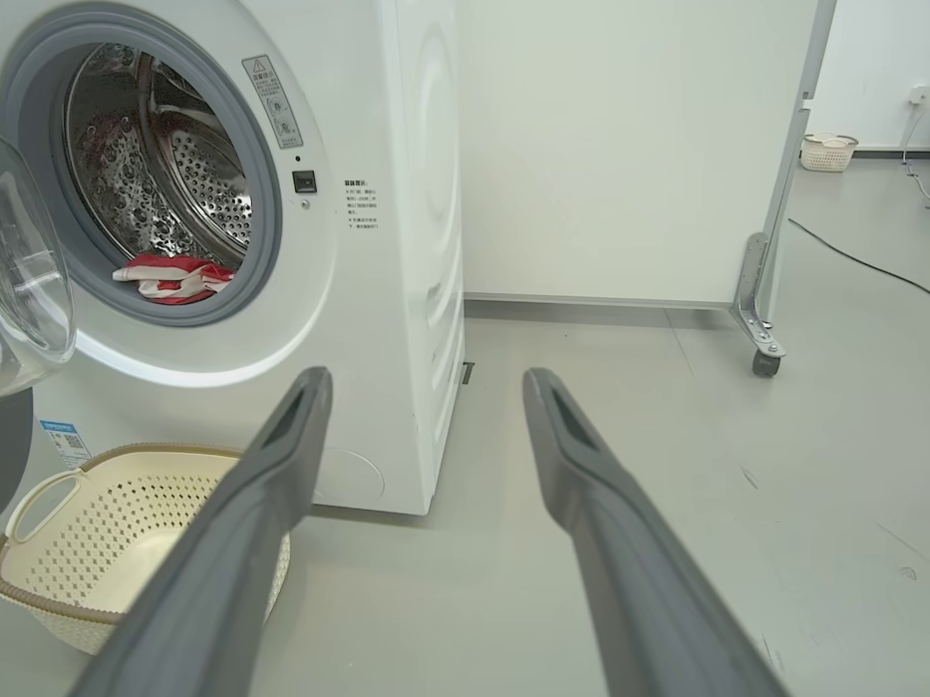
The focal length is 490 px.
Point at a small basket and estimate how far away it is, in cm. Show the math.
Position in the image: (73, 568)
Edges: (32, 613), (155, 444)
Size in the image = sqrt((155 - 32)^2 + (613 - 444)^2) = 209 px
Actual size: about 24.7 cm
Distance from the camera = focal length * actual size / size in the image = 490 * 24.7 / 209 = 57.9 cm
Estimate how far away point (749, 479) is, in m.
0.72
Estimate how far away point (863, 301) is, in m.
1.18
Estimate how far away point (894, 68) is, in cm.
222.4
